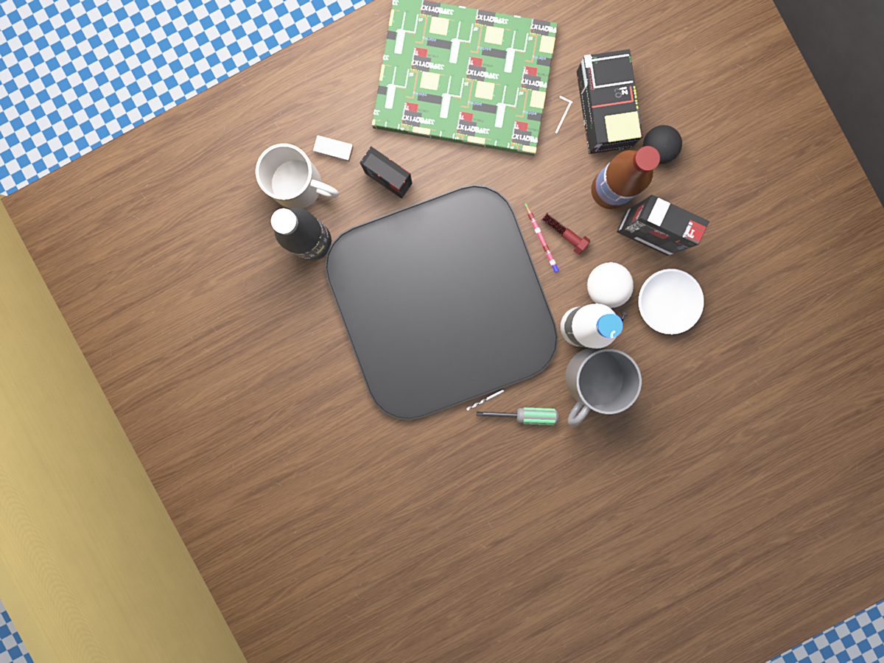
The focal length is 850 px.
Question: depth from camera for the tray @ (441, 302)
Answer in m. Just the number.
Answer: 1.28

Question: What's the depth to the spot at (825, 556) in m? Just the number.
Answer: 1.29

Question: Give me the range from the camera to the mug @ (291, 177). Answer in m. Just the number.
Answer: 1.28

Question: which is nearer, the spot at (299, 17) or the spot at (807, 141)
Answer: spot at (807, 141)

Question: depth from camera for the block @ (333, 148)
Answer in m. Just the number.
Answer: 1.27

Question: Along the viewing direction, how far away is the bottle @ (625, 177) in m? Just the number.
Answer: 1.12

Question: Say how far the tray @ (441, 302) is from the block @ (333, 148). Answer in m. Just the number.
Answer: 0.28

